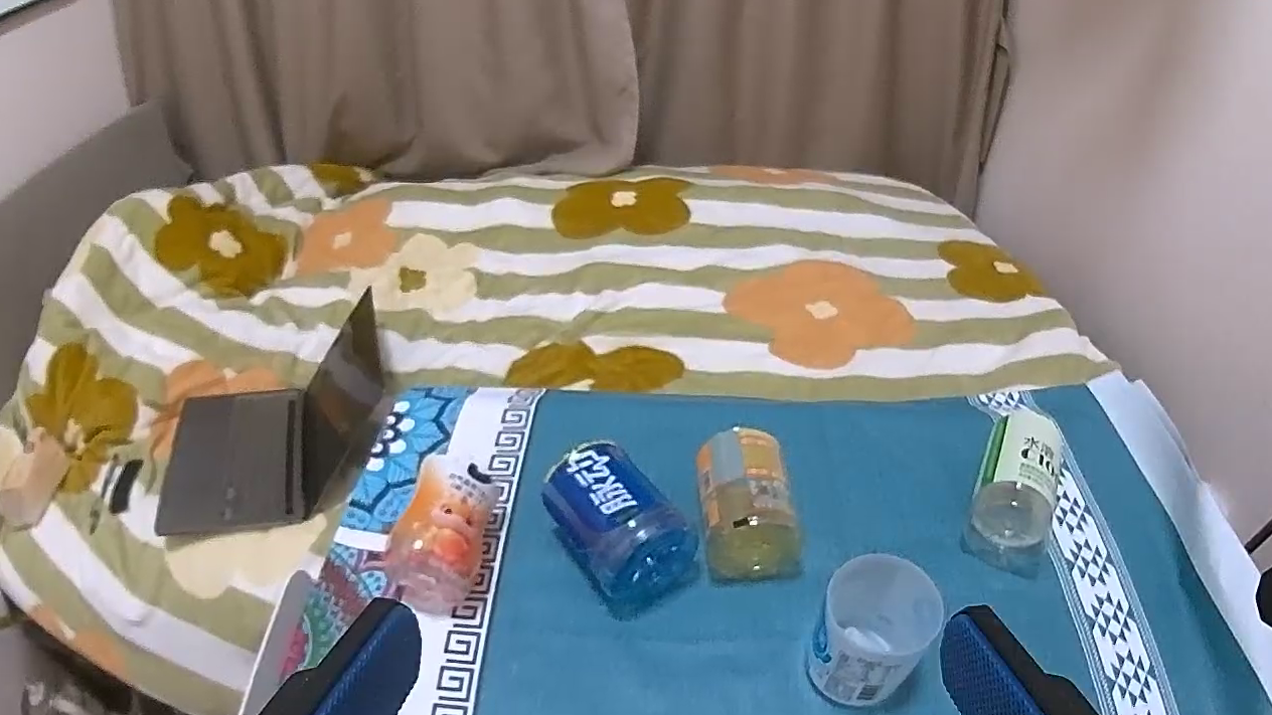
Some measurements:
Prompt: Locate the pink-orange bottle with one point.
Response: <443, 531>

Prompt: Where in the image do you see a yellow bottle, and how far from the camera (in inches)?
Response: <750, 507>, 14 in

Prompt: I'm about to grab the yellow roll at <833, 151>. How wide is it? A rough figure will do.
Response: I can't spot any yellow roll.

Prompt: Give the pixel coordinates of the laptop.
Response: <286, 445>

